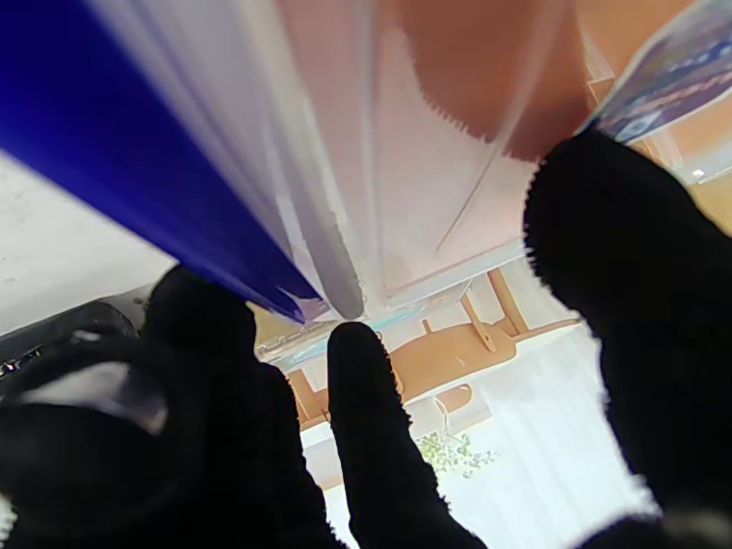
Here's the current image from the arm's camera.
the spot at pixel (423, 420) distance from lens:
22.1in
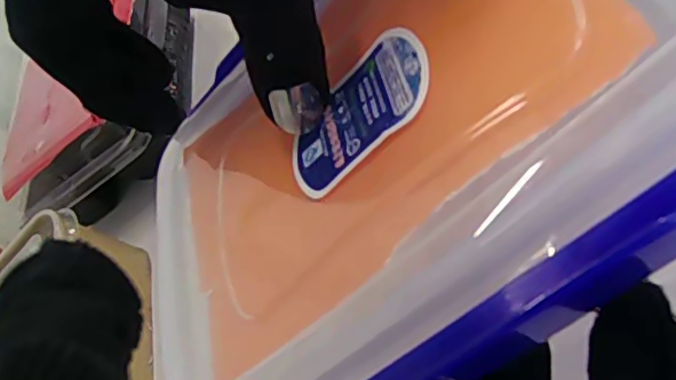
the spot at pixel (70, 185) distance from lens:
16.9in
